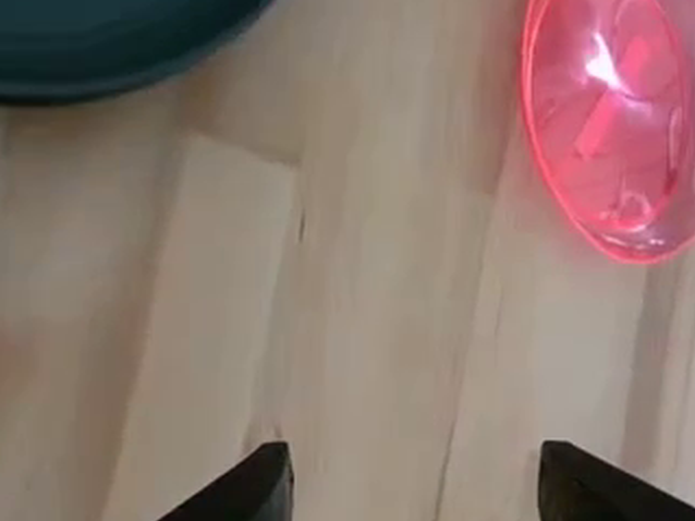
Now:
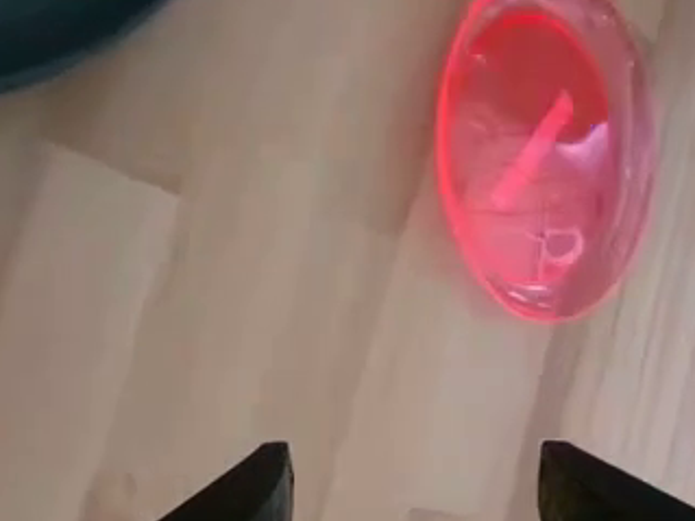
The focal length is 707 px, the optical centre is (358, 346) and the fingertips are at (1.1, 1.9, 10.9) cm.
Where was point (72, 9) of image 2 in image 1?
[199, 8]
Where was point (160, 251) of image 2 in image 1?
[285, 223]
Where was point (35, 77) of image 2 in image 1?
[168, 72]
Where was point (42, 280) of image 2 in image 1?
[189, 255]
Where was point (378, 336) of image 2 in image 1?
[483, 289]
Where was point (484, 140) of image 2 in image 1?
[563, 92]
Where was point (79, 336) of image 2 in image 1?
[224, 304]
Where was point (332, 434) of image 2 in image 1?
[451, 382]
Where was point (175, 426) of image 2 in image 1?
[313, 380]
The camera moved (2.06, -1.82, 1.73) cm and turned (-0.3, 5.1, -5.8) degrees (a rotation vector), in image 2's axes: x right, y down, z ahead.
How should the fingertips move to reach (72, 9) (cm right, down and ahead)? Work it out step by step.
Same point in image 1: (199, 8)
Lens distortion: small
With the camera's turn undone = (199, 8) rotated by (0.3, -5.1, 5.8) degrees = (167, -22)
Parallax in x = 167 - 72 = 95 px
Pixels from centre = 167 - 358 = -191 px
Depth = (focal length * move right - pixels from centre * move ahead) / parallax = (707 * 2.06 - (-191) * 1.73) / 95 = (1456.42 - (-330.43)) / 95 = 1786.85 / 95 = 18.8 cm
Right of the camera = (x - centre x) * depth / focal length = (72 - 358) * 18.8 / 707 = -7.6 cm
Down from the camera = (y - centre y) * depth / focal length = (9 - 346) * 18.8 / 707 = -9.0 cm
Offset = (right, down, depth) - fingertips = (-7.6, -9.0, 18.8) - (1.1, 1.9, 10.9) = (-8.7, -10.9, 7.9) cm
Between the fingers? no
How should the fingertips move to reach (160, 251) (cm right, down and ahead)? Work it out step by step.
Same point in image 1: (285, 223)
Lens distortion: small
With the camera's turn undone = (285, 223) rotated by (0.3, -5.1, 5.8) degrees = (234, 208)
Parallax in x = 234 - 160 = 74 px
Pixels from centre = 234 - 358 = -124 px
Depth = (focal length * move right - pixels from centre * move ahead) / parallax = (707 * 2.06 - (-124) * 1.73) / 74 = (1456.42 - (-214.52)) / 74 = 1670.94 / 74 = 22.6 cm
Right of the camera = (x - centre x) * depth / focal length = (160 - 358) * 22.6 / 707 = -6.3 cm
Down from the camera = (y - centre y) * depth / focal length = (251 - 346) * 22.6 / 707 = -3.0 cm
Offset = (right, down, depth) - fingertips = (-6.3, -3.0, 22.6) - (1.1, 1.9, 10.9) = (-7.4, -4.9, 11.7) cm
Between the fingers? no
